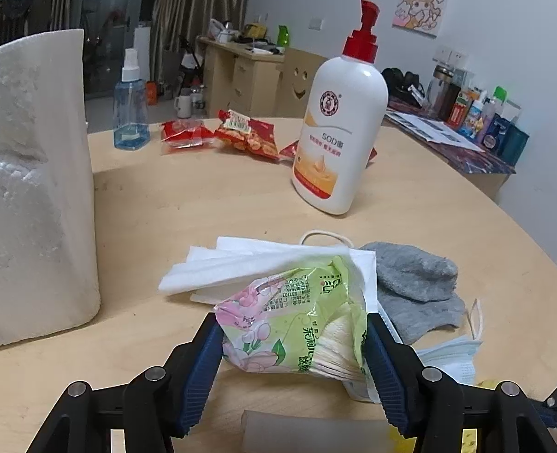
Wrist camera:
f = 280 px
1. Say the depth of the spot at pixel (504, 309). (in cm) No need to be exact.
21 centimeters.
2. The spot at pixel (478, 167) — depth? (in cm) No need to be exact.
About 57 centimeters.
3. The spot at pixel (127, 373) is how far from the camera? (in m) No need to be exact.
Roughly 0.13 meters from the viewpoint.
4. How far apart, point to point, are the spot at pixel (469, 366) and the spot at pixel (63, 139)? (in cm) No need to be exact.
roughly 27 centimeters
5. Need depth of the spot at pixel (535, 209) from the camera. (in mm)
Looks like 734 millimeters.
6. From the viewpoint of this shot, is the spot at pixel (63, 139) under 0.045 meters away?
no
